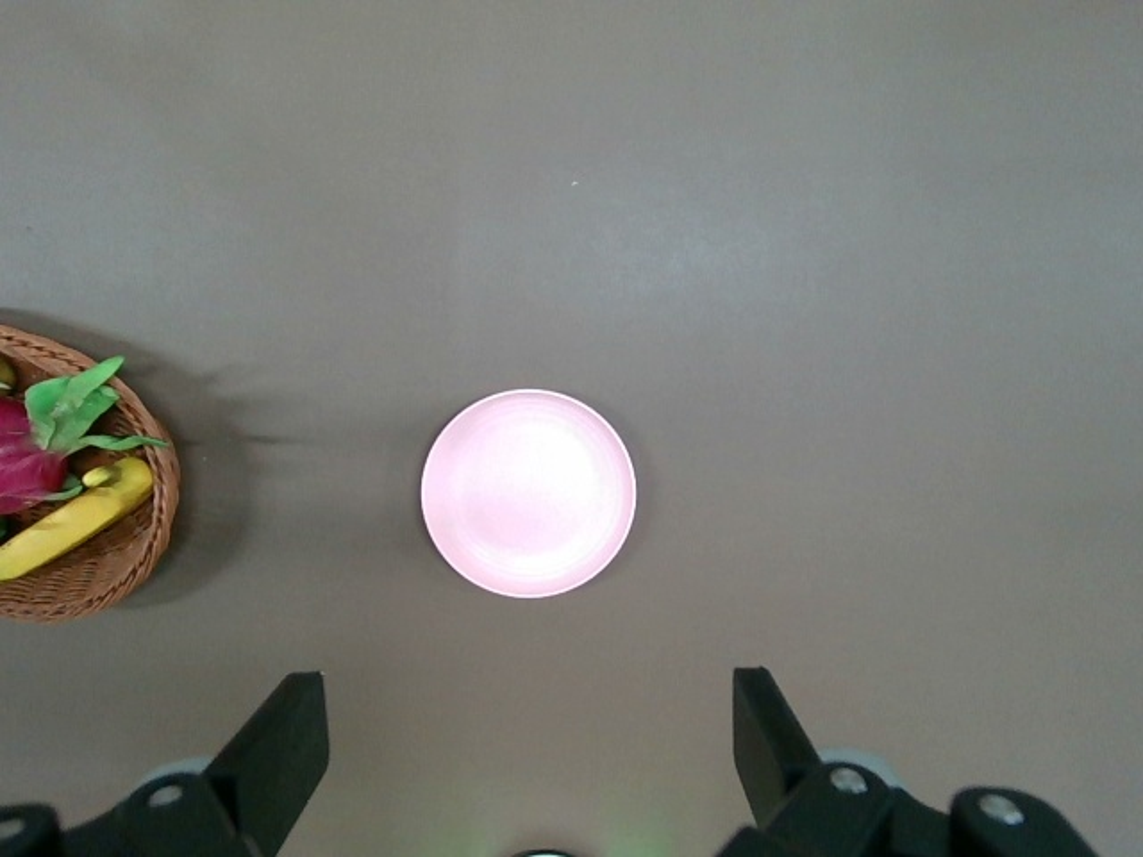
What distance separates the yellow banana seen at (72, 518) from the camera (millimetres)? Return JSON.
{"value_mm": 577}

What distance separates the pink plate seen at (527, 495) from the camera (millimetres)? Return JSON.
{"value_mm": 649}

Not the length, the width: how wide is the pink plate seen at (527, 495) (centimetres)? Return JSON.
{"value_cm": 19.9}

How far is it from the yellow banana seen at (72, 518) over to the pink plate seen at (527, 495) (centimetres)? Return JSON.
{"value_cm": 38.6}

